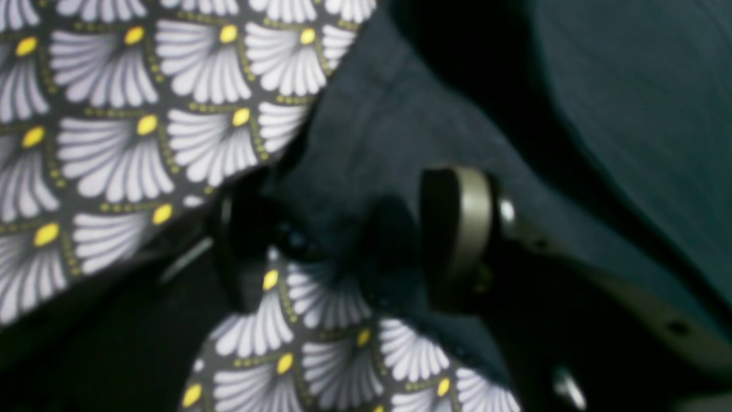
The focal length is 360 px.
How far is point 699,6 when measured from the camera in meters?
0.223

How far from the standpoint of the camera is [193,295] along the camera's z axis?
0.254ft

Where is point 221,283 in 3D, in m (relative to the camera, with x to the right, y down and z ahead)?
(-0.036, 0.019, 0.088)

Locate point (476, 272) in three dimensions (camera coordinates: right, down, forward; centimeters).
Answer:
(2.6, 1.6, 8.8)

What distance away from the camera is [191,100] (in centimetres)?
11.2

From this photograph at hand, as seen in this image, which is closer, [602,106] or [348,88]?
[348,88]

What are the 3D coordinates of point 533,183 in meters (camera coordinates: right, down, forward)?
(0.073, -0.010, 0.163)

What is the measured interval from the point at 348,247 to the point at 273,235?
0.026 m

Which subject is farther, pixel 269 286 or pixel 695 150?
pixel 695 150

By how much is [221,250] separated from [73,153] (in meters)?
0.057

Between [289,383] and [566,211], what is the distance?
0.138 metres

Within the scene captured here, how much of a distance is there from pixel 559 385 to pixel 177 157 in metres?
0.114

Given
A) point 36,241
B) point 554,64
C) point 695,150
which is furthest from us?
point 695,150

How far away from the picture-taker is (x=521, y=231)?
0.273 feet

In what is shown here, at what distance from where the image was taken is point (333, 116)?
12.8cm

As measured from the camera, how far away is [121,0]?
107 millimetres

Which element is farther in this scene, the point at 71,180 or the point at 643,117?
the point at 643,117

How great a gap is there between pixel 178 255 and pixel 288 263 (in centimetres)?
5.0

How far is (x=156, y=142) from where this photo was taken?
107mm

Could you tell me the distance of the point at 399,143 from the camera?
0.450ft

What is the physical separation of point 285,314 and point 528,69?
0.134m

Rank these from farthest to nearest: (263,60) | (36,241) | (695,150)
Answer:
(695,150), (263,60), (36,241)

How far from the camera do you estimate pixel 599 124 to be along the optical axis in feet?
0.586
